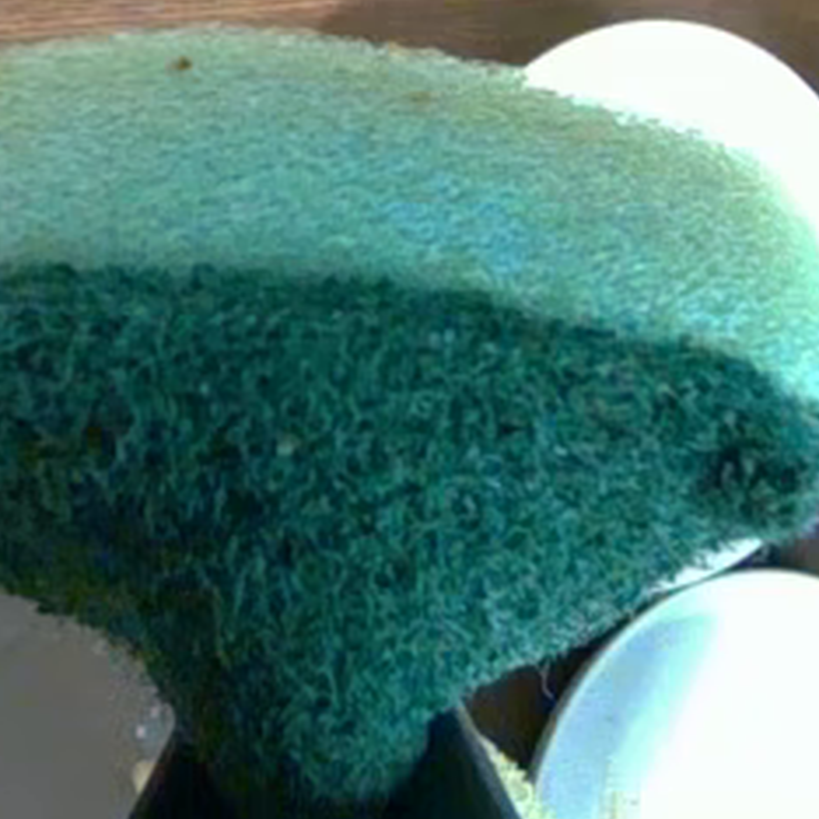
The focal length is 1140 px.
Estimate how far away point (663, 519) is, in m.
0.069
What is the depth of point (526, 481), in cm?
6.6
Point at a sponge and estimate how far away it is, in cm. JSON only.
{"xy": [334, 400], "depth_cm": 6.2}
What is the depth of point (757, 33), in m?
0.433
